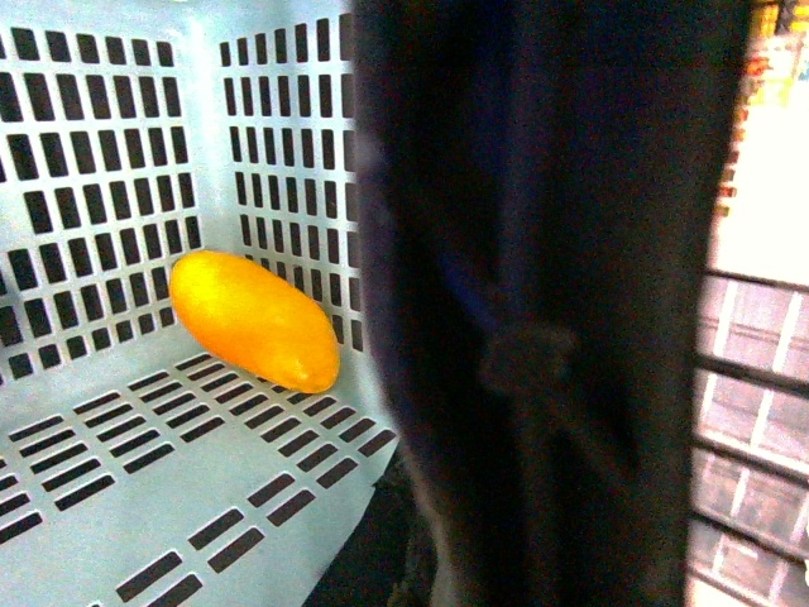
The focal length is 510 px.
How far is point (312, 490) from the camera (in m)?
0.231
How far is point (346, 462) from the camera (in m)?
0.246
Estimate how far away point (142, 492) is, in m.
0.234
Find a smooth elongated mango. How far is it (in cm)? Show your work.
Position in the image: (248, 316)
Endpoints: (171, 277), (338, 360)
Span in the image = sqrt((338 - 171)**2 + (360 - 277)**2) = 186 px
True span ~ 11.5 cm
Depth = focal length * true span / span in the image = 510 * 11.5 / 186 = 31.5 cm
